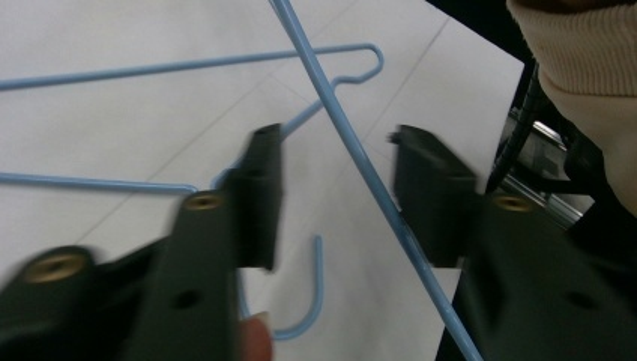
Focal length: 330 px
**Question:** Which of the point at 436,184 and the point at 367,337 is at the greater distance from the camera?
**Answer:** point at 367,337

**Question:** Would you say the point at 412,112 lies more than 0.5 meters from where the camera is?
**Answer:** no

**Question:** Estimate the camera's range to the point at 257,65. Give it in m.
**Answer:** 0.262

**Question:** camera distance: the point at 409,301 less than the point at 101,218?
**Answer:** no

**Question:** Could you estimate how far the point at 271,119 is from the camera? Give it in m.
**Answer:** 0.241

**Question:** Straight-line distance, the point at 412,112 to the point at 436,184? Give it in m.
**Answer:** 0.220

